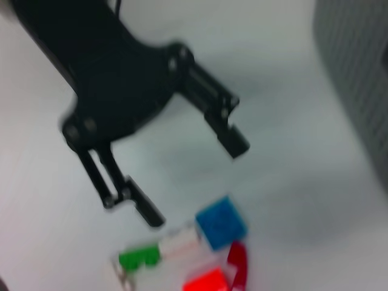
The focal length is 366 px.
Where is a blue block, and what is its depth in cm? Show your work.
Position in the image: (221, 222)
Opposite edges: (210, 205), (232, 241)
Span in pixels = √((232 − 210)² + (241 − 205)²) = 42 px
Physical span ≈ 3.3 cm
Distance = focal length × physical span / span in pixels = 366 × 3.3 / 42 = 28.8 cm
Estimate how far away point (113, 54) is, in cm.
15.7
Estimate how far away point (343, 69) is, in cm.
29.1
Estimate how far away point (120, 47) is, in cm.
15.7
